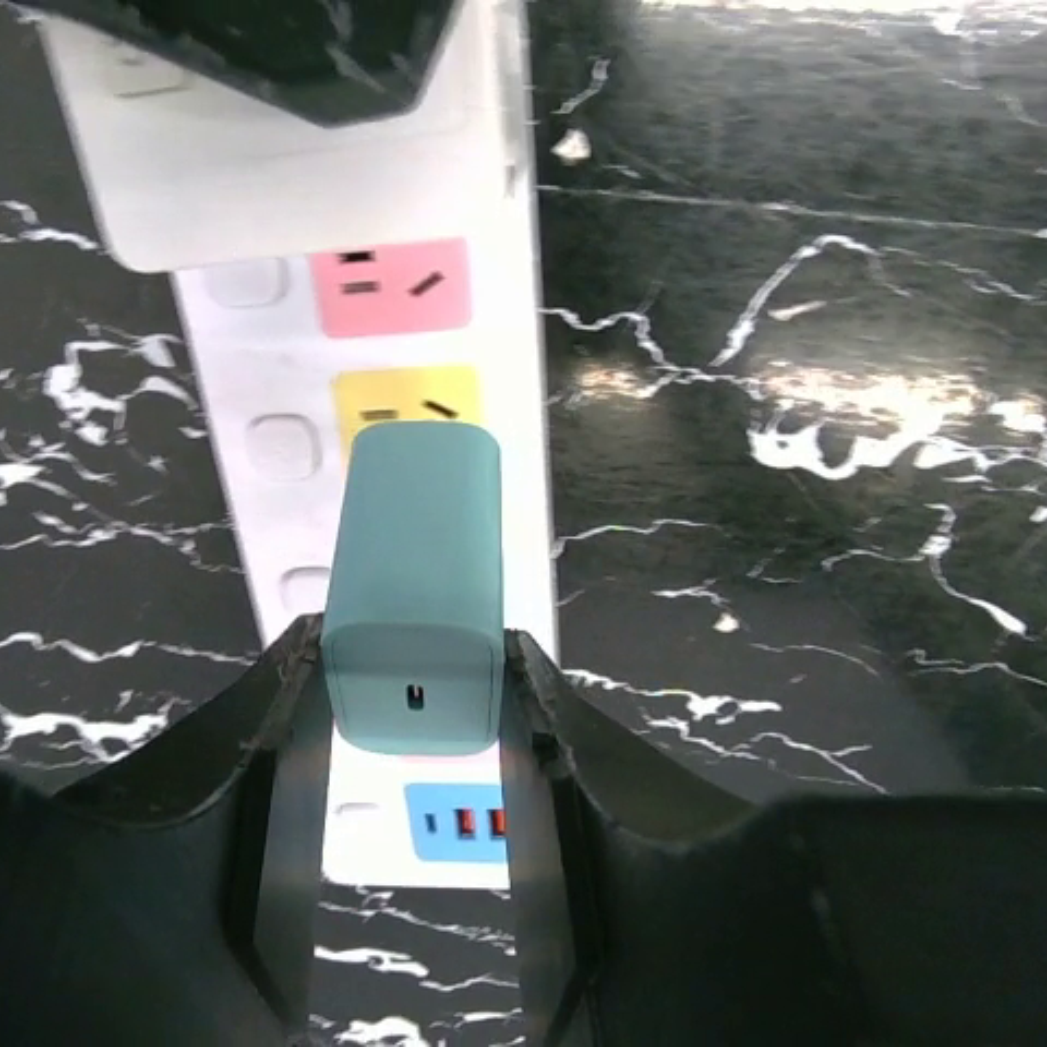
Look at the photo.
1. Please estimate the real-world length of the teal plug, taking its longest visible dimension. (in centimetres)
5.5 cm.
